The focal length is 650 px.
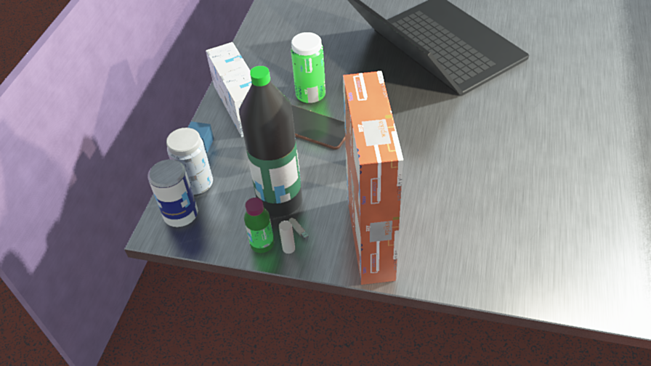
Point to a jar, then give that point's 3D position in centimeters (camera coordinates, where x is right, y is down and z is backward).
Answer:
(308, 67), at (-3.5, -23.8, -135.0)

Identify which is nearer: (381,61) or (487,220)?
(487,220)

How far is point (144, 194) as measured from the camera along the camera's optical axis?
1.96 metres

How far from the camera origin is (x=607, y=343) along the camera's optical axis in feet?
5.85

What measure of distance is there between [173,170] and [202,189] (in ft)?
0.39

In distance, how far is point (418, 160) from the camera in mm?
1303

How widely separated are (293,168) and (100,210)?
781mm

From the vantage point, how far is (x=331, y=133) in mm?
1354

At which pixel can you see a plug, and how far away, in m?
[298, 228], 1.195 m

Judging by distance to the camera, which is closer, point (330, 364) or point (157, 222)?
point (157, 222)

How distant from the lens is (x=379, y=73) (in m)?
1.01

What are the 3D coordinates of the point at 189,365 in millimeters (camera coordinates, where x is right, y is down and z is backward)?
(-373, 503, -1801)

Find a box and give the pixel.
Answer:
[373, 176]

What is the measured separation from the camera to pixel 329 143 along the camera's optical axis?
133.5cm

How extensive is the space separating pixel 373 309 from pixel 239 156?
2.495 ft

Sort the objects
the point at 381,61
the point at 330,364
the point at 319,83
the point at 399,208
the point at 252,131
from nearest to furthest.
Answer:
the point at 399,208
the point at 252,131
the point at 319,83
the point at 381,61
the point at 330,364

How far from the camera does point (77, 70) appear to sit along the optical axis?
152.7 cm

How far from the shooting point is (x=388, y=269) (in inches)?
43.02

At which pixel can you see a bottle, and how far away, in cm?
(271,144), 108.3 cm

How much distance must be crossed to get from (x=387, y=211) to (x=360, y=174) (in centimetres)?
9.9

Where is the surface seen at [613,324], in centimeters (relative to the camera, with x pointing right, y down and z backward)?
(46.2, 22.8, -104.9)
